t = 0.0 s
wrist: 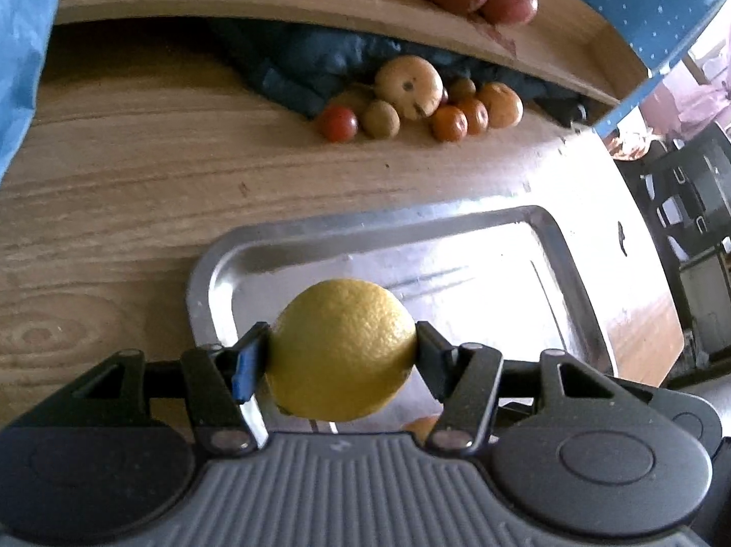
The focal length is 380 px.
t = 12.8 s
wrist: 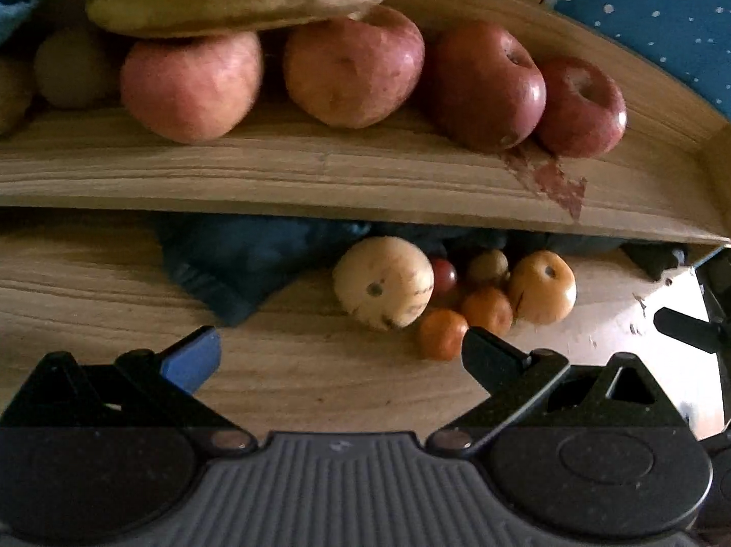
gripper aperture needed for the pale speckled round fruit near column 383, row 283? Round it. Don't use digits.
Five centimetres
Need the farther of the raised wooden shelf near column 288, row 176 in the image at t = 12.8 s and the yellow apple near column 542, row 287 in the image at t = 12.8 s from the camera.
The yellow apple
